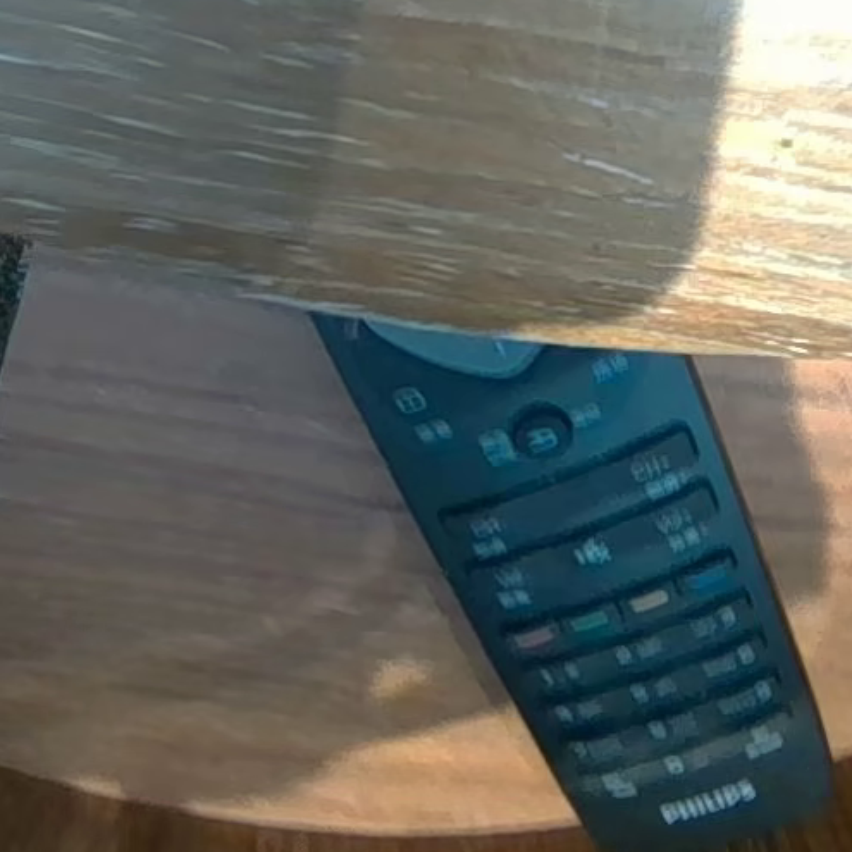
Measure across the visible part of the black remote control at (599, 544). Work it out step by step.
True span ≈ 4.7 cm
Edges: (468, 613), (731, 476)
Apparent span = √((731 - 468)² + (613 - 476)²) = 297 px
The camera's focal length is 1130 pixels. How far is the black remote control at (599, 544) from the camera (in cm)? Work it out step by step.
Depth = focal length × true span / apparent span = 1130 × 4.7 / 297 = 17.9 cm
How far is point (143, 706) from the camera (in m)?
0.211
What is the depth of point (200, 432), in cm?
18.9
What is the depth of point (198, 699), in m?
0.210
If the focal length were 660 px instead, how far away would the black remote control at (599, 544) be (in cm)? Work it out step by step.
Depth = focal length × true span / apparent span = 660 × 4.7 / 297 = 10.4 cm
